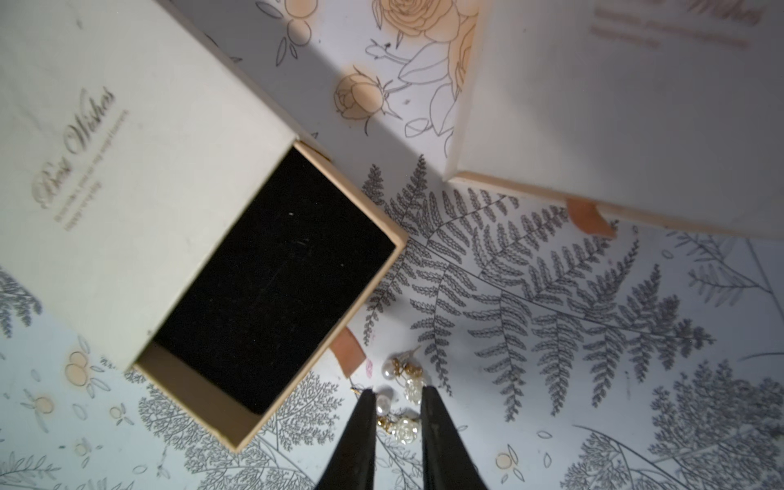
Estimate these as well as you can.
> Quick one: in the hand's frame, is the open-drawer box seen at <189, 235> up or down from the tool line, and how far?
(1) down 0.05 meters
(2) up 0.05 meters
(2)
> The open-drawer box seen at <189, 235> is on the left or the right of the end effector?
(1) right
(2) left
(2)
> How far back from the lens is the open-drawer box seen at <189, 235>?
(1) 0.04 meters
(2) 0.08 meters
(2)
